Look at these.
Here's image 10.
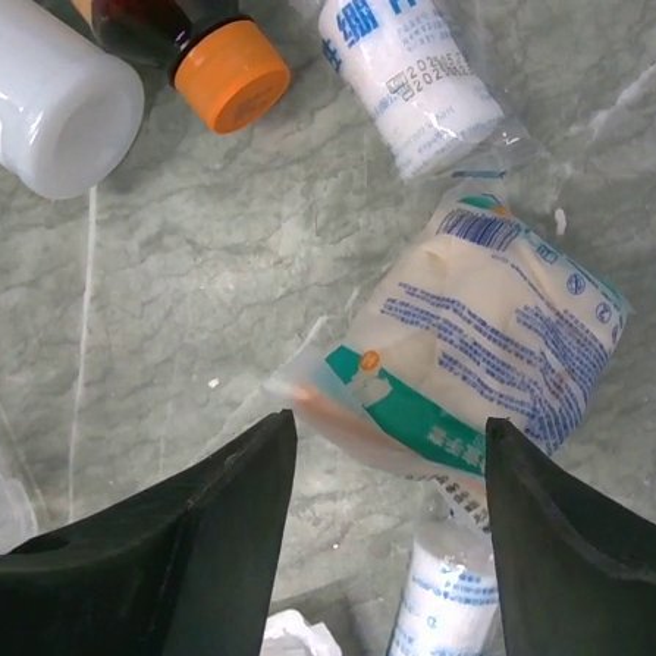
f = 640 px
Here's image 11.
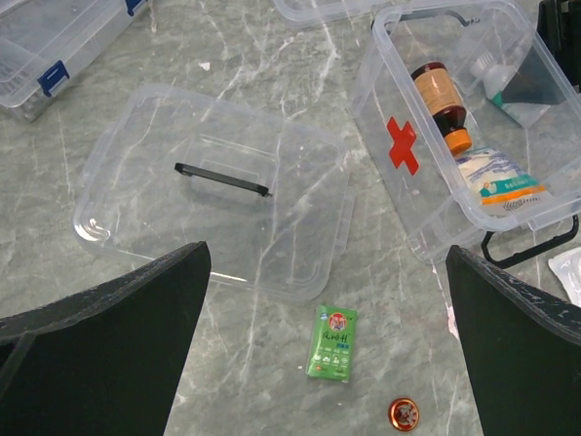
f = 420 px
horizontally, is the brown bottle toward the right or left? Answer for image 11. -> right
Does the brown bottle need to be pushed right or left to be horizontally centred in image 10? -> right
